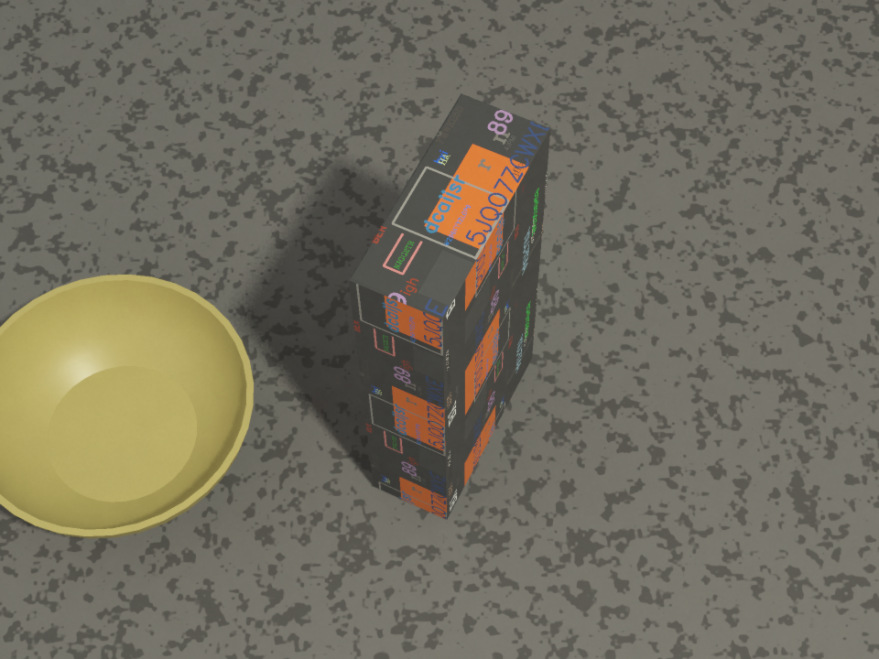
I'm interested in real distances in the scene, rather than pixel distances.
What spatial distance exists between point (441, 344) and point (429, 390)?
1.60 inches

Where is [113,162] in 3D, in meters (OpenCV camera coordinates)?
(-0.161, -0.083, 0.798)

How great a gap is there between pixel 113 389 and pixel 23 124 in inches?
6.40

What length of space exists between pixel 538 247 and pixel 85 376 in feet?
0.736

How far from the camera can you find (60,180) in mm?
793

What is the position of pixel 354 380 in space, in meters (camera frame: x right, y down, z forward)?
(-0.039, 0.023, 0.738)

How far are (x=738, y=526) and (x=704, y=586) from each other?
0.032 meters

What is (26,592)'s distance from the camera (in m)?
0.690

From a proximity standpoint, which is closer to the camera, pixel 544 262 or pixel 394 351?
pixel 394 351

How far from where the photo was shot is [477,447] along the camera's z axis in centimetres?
70.2

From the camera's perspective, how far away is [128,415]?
28.57 inches

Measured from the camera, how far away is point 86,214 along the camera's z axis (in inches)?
30.82

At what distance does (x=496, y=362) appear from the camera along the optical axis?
66.6cm

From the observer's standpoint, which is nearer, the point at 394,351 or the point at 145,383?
the point at 394,351

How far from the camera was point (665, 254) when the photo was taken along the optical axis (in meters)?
0.768

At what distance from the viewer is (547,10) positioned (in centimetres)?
84.1

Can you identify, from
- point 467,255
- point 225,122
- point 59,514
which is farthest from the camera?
point 225,122

